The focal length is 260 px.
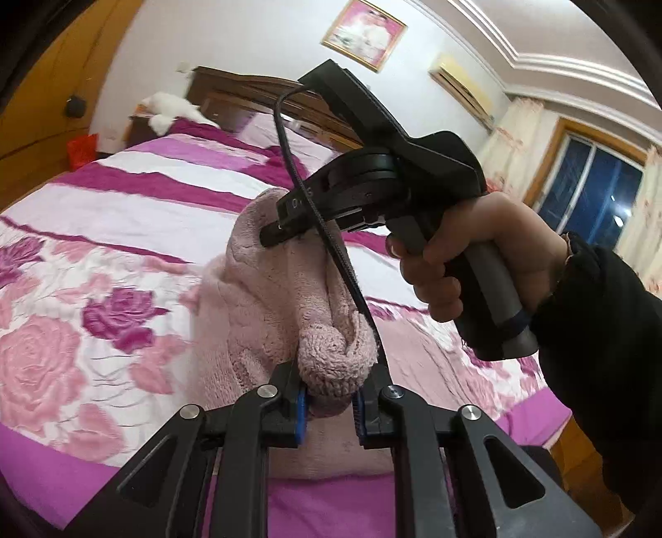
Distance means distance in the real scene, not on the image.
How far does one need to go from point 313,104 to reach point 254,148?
26.98 inches

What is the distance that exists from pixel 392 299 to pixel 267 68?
2.031m

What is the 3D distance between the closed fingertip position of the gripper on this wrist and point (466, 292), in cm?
8.8

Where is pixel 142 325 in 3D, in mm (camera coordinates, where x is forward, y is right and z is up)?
(181, -172, -43)

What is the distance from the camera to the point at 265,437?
0.064 meters

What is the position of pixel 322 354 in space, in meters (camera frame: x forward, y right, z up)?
(0.089, -0.003, -0.028)

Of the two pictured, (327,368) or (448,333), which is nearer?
(327,368)

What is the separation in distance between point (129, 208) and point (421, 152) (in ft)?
1.459

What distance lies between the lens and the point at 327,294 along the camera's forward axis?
0.120 metres

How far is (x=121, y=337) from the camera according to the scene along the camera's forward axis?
159 mm

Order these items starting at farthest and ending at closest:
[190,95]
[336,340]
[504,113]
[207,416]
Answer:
1. [504,113]
2. [190,95]
3. [336,340]
4. [207,416]

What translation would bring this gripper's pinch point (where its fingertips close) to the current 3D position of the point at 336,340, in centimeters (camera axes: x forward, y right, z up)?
(-3.3, 0.2, 1.0)

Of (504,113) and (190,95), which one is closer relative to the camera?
(190,95)

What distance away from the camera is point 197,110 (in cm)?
139.7

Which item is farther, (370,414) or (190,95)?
(190,95)

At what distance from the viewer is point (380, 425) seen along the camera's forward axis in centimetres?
6.9

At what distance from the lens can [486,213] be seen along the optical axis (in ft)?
0.393

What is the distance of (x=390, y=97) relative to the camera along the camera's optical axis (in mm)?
1813

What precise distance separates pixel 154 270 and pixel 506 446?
329 mm

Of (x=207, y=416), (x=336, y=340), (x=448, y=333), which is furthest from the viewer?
(x=448, y=333)

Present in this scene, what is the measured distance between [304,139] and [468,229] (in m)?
1.893

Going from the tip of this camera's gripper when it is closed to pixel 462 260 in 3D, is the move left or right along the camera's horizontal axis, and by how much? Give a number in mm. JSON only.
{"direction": "right", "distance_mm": 80}

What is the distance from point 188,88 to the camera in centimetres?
134.0

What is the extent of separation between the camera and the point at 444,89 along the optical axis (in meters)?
1.828

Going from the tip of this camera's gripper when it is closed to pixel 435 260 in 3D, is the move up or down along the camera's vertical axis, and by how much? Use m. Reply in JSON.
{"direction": "up", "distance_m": 0.045}

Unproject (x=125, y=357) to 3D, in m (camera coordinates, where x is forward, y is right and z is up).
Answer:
(0.148, -0.167, -0.065)

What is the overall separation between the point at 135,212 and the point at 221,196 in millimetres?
242
